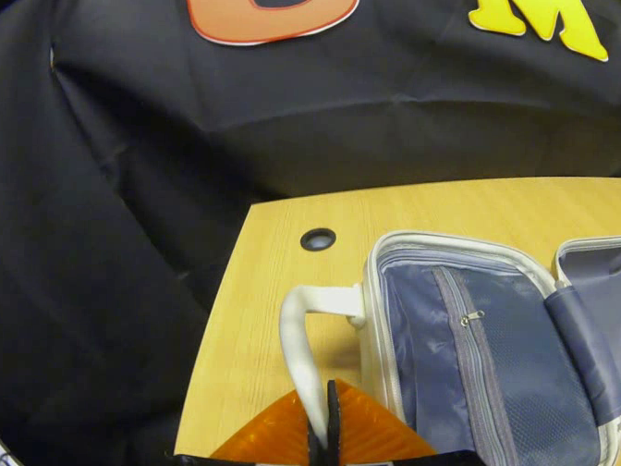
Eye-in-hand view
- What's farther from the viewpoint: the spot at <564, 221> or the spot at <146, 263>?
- The spot at <146, 263>.
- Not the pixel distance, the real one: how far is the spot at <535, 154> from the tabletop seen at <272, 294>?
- 21.4 in.
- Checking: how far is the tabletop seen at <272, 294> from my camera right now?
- 13.4 in.
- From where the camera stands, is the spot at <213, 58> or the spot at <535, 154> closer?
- The spot at <213, 58>.
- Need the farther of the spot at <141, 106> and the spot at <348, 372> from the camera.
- The spot at <141, 106>.
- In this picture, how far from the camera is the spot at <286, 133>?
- 16.9 in.
